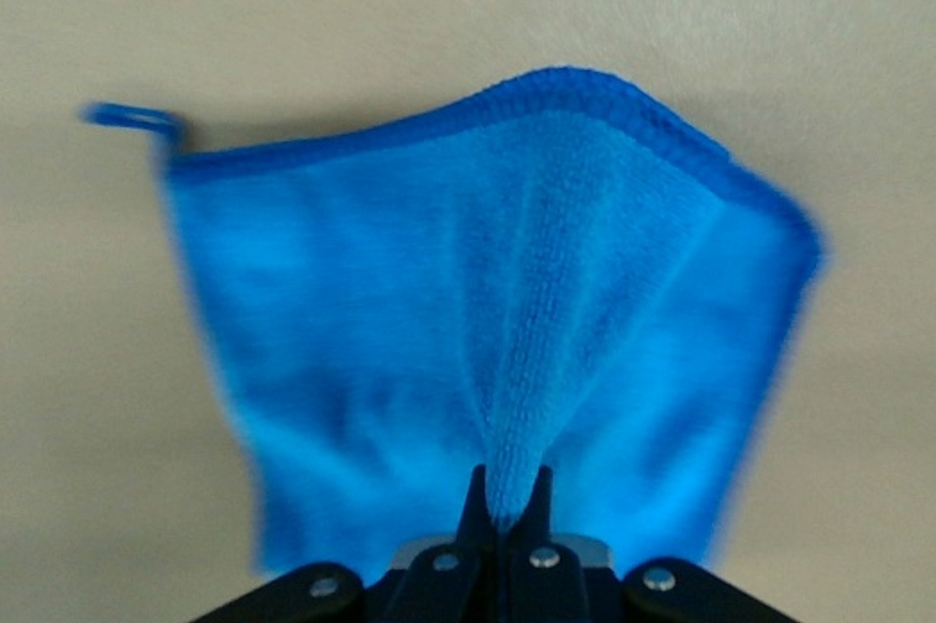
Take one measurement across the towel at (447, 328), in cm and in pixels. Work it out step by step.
Actual size: about 17.9 cm
Opposite edges: (207, 348), (801, 301)
Apparent size = sqrt((801 - 207)^2 + (348 - 301)^2) = 596 px
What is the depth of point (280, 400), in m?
0.208
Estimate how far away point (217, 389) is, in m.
0.217
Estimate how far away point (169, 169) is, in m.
0.195
